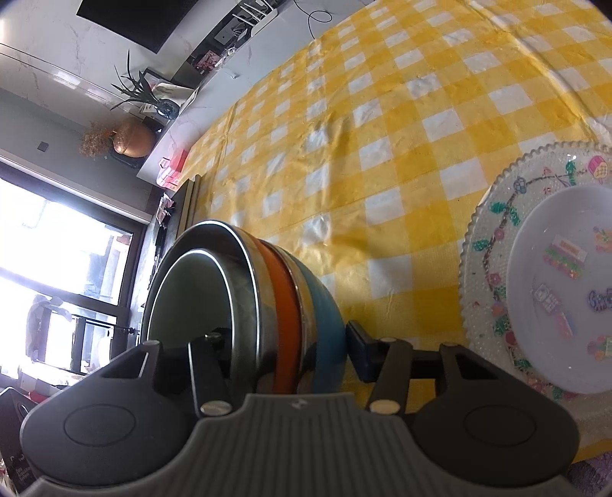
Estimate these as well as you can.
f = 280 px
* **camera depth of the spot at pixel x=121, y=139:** 169 cm
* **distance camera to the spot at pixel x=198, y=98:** 148 cm
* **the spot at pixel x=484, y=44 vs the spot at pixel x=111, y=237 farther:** The spot at pixel x=111, y=237
